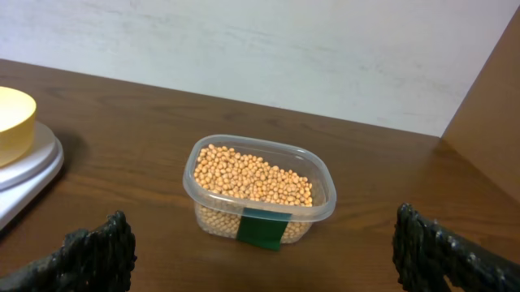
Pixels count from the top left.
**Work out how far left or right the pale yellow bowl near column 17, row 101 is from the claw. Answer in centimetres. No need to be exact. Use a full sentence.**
For the fingers to line up with the pale yellow bowl near column 17, row 101, the hand should shift 26 centimeters to the left.

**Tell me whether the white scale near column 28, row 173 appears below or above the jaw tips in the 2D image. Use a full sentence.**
The white scale near column 28, row 173 appears above the jaw tips in the 2D image.

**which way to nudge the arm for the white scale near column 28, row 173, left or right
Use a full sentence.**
To line up with the white scale near column 28, row 173, the gripper must shift left.

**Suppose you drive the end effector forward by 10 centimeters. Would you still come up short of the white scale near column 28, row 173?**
Yep.

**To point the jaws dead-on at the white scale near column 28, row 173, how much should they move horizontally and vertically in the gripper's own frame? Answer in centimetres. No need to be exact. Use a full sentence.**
Aligning the claw with the white scale near column 28, row 173 in the gripper's own frame takes 23 centimeters to the left and 7 centimeters down.

